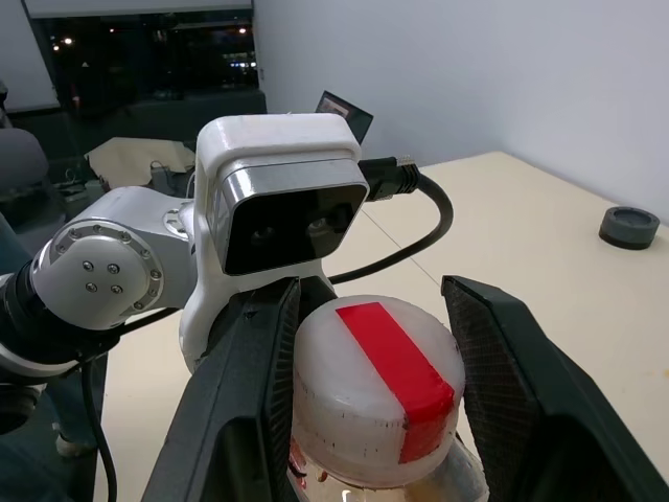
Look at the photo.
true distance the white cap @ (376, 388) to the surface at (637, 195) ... 72.0 cm
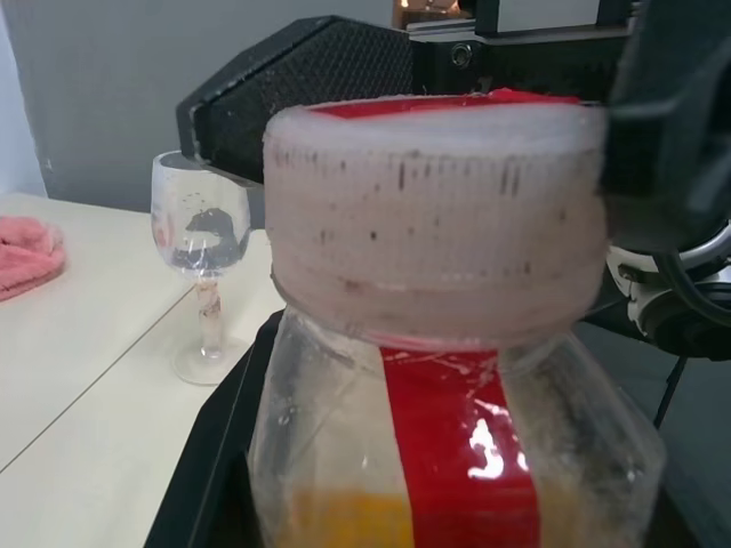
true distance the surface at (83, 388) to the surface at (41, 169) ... 59.4 cm
